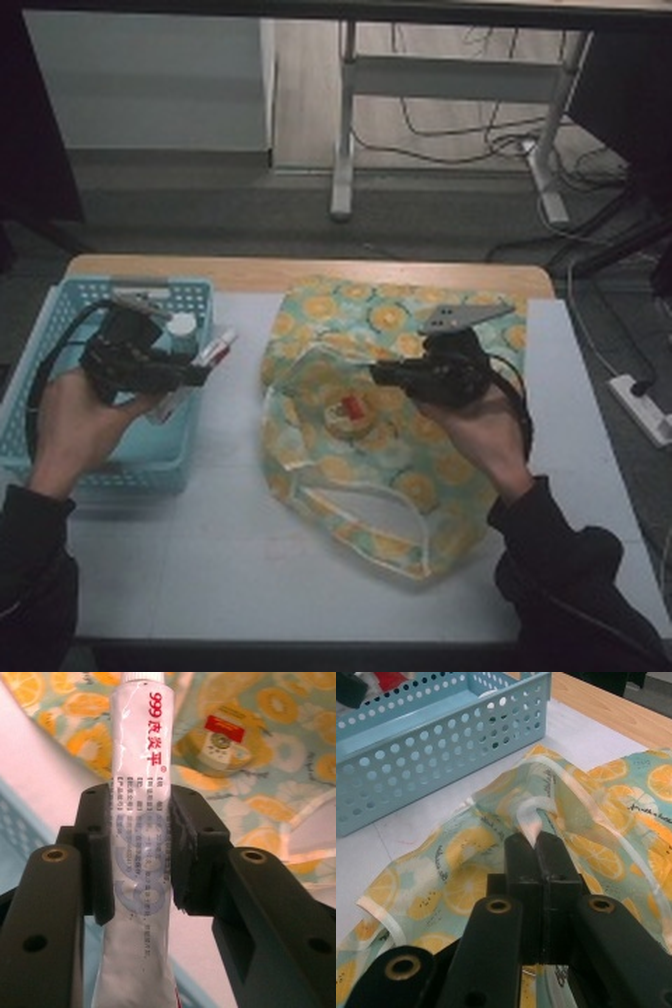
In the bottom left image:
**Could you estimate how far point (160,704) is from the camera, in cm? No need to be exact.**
9 cm

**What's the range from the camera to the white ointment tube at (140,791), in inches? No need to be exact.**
4 in

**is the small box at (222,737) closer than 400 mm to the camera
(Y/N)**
Y

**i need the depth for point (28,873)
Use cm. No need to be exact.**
7 cm

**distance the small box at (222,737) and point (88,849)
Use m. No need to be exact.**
0.23 m

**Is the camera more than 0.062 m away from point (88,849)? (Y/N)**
Y

